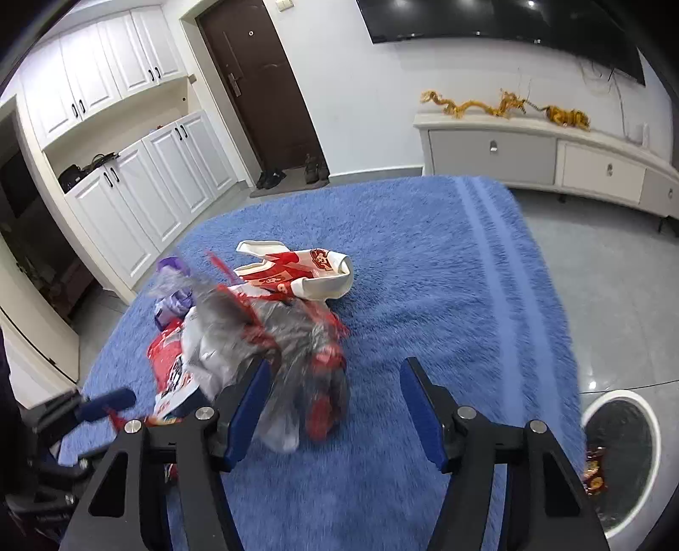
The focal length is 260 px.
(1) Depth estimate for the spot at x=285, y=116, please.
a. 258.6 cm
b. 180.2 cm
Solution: b
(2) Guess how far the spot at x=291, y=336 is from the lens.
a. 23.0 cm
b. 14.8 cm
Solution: b
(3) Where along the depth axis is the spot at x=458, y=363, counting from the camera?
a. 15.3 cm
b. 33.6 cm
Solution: a
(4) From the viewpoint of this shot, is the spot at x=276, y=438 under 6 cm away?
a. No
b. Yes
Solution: a
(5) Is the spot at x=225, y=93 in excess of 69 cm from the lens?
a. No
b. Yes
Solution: b
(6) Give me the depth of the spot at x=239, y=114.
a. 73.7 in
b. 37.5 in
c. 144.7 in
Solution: a
